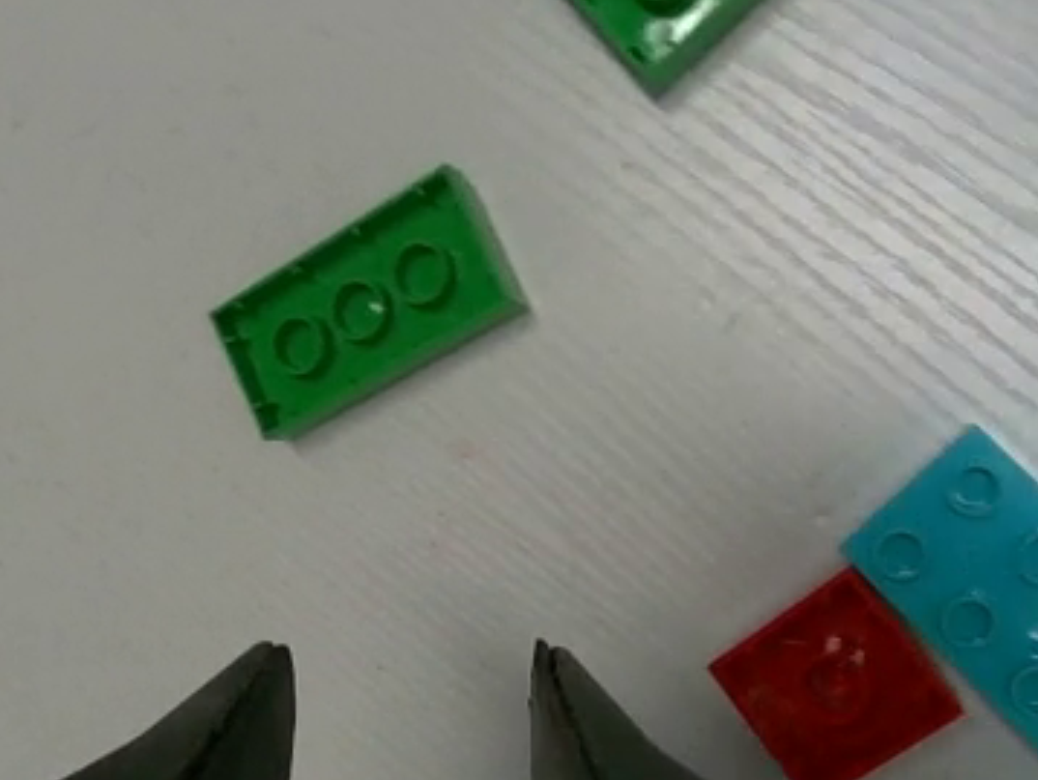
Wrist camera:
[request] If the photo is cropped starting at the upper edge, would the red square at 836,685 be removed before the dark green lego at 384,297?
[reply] no
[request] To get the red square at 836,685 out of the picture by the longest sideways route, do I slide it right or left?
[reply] left
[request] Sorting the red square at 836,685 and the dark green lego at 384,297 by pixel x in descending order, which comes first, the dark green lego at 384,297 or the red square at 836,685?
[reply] the red square
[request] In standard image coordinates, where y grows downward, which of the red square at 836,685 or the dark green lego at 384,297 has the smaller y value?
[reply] the dark green lego
